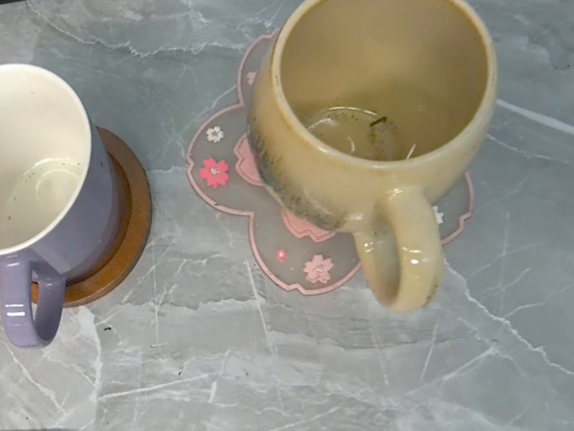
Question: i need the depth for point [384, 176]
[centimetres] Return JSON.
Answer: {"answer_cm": 22.5}

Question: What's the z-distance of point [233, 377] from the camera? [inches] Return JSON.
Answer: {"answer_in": 11.1}

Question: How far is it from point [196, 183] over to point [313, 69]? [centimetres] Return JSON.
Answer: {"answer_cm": 8.6}

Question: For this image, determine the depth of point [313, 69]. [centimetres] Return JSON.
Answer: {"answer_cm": 28.4}

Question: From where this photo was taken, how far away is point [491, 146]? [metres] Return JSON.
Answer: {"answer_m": 0.333}

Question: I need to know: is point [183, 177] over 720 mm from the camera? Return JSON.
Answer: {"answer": false}

